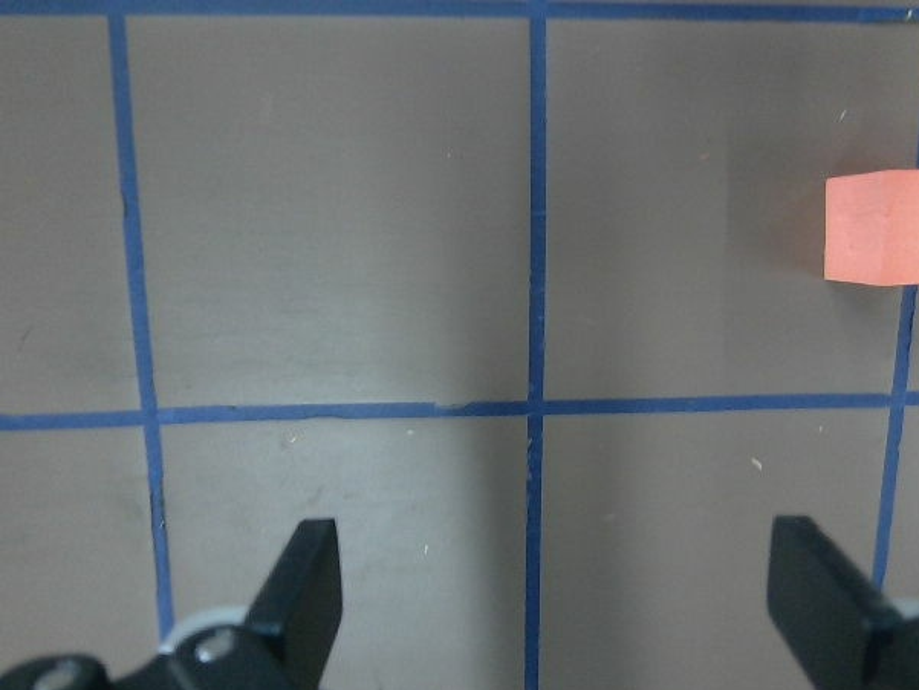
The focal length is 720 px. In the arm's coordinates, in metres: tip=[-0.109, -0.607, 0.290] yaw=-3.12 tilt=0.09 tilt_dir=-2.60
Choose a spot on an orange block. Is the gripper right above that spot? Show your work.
Orange block: pixel (902, 228)
Where the gripper would land: (494, 352)
Gap right in the picture: about 0.222 m
Gap up in the picture: about 0.072 m
Picture right, in the arm's axes = (cos(yaw), sin(yaw)) = (cos(-3.12), sin(-3.12)) = (-1.000, -0.022)
Picture up, in the arm's axes = (-sin(yaw), cos(yaw)) = (0.022, -1.000)
Move = gap right * picture right + gap up * picture up = 0.222 * (-1.000, -0.022) + 0.072 * (0.022, -1.000) = (-0.220, -0.077) m
Goal = tip + move = (-0.109, -0.607) + (-0.220, -0.077) = (-0.329, -0.684) m
Distance to move = sqrt((-0.220)^2 + (-0.077)^2) = 0.233 m
Lined up (within 0.02 m)? 0.233 >= 0.02, so no
